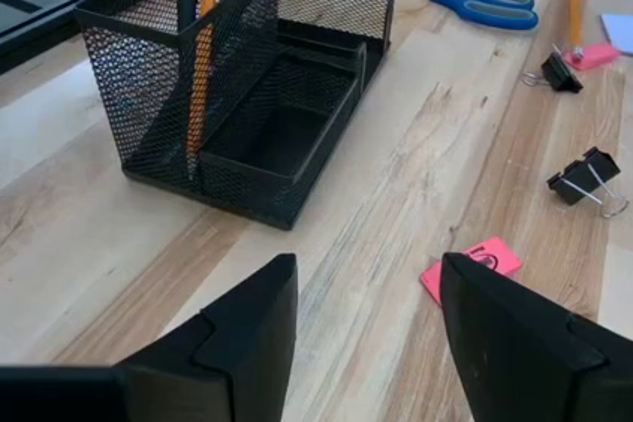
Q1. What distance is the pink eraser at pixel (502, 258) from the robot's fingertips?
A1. 15.7 centimetres

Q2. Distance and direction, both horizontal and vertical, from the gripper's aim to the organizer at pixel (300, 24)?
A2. left 3.4 centimetres and up 5.1 centimetres

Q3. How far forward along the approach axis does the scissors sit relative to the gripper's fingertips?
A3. 37.1 centimetres

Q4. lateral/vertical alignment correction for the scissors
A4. right 14.1 centimetres and up 6.5 centimetres

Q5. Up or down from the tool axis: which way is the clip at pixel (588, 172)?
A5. down

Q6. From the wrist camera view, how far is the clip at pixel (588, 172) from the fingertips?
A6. 21.3 centimetres

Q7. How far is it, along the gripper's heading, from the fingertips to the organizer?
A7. 32.3 centimetres

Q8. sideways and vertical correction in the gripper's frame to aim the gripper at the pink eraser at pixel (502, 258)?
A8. right 7.8 centimetres and down 5.9 centimetres

